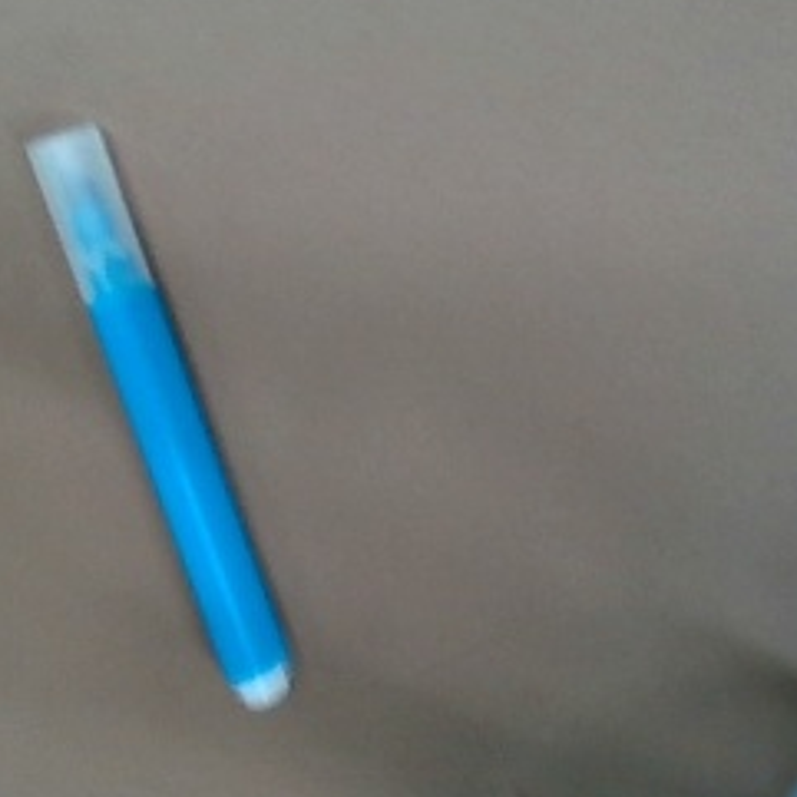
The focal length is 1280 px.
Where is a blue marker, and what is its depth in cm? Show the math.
Location: (77, 173)
Edges: (60, 133), (273, 703)
Size in pixels = √((273 − 60)² + (703 − 133)²) = 608 px
Real size ≈ 13.5 cm
Depth = focal length × real size / size in pixels = 1280 × 13.5 / 608 = 28.4 cm
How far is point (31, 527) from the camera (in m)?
0.298
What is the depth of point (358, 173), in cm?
26.9
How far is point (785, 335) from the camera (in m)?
0.271
